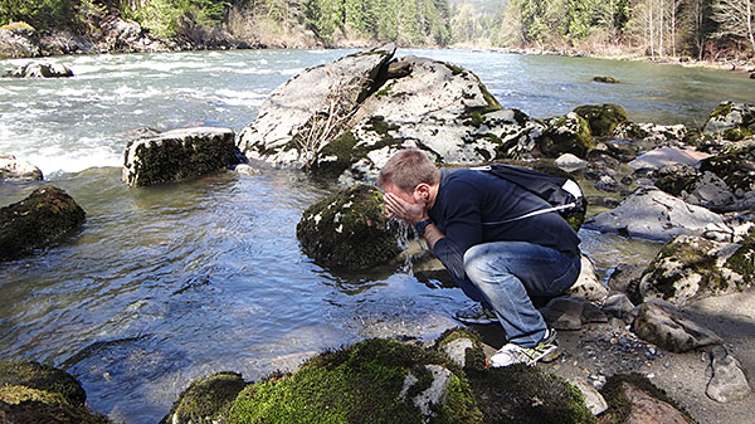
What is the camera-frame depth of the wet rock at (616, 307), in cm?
387.1
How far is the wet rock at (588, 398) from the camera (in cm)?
277.1
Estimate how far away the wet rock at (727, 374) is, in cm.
286.5
